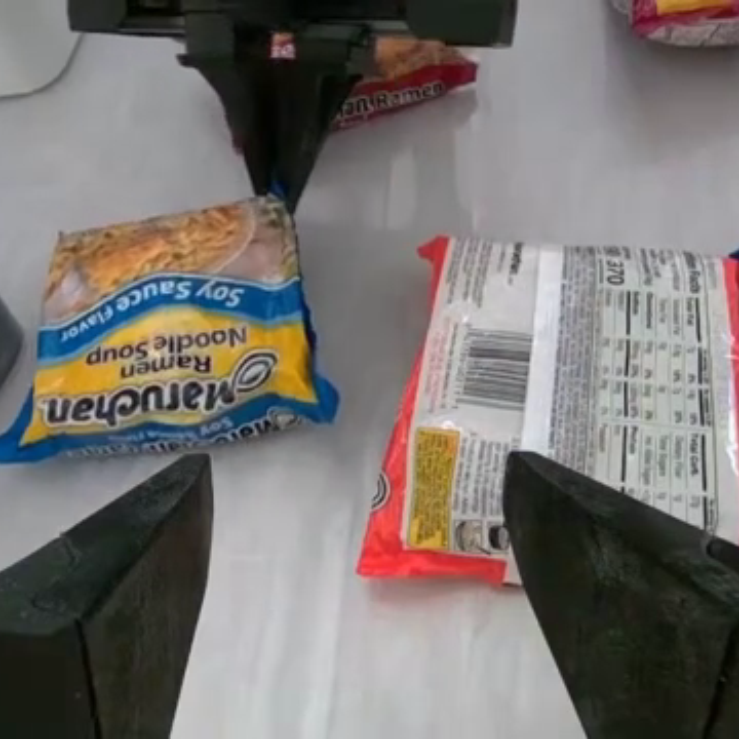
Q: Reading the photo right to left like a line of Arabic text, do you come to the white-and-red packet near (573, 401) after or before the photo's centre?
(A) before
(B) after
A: A
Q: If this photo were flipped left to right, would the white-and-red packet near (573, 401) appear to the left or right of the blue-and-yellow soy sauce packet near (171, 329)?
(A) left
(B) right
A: A
